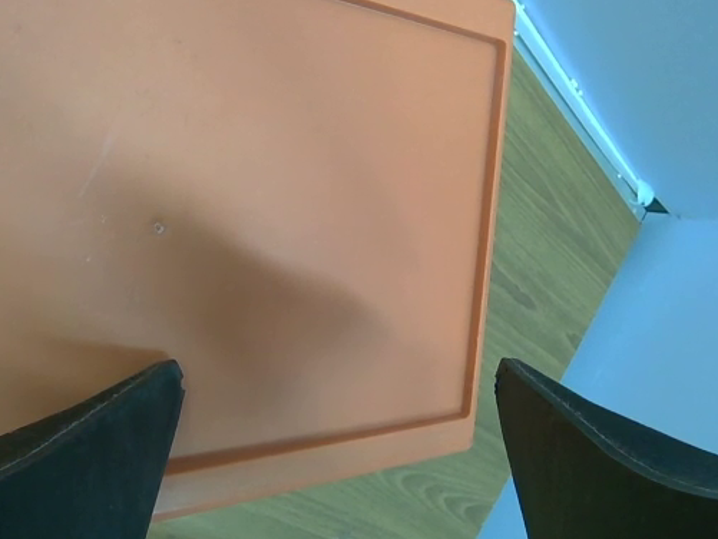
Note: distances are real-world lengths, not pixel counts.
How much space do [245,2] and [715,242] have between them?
0.49m

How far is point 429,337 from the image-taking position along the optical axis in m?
0.20

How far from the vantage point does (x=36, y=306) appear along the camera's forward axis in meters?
0.13

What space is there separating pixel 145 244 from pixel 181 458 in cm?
6.0

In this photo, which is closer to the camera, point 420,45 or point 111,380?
point 111,380

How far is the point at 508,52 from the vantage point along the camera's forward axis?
0.20 meters

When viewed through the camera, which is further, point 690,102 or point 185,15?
point 690,102

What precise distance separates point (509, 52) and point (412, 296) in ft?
0.29

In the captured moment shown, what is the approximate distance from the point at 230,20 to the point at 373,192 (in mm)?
63

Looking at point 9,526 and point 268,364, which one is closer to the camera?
point 9,526

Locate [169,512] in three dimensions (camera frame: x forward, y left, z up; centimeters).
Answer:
(15.2, 5.3, -6.8)

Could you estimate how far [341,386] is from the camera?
7.11 inches

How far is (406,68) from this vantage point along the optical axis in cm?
17.8

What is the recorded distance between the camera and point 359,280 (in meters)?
0.18

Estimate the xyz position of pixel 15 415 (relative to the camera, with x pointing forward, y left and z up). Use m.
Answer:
(0.132, 0.083, -0.035)

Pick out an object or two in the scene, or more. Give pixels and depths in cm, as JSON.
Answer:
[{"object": "orange cabinet", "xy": [182, 167], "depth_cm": 14.6}]

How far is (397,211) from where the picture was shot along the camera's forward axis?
7.23 inches

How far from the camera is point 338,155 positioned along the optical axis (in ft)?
0.56
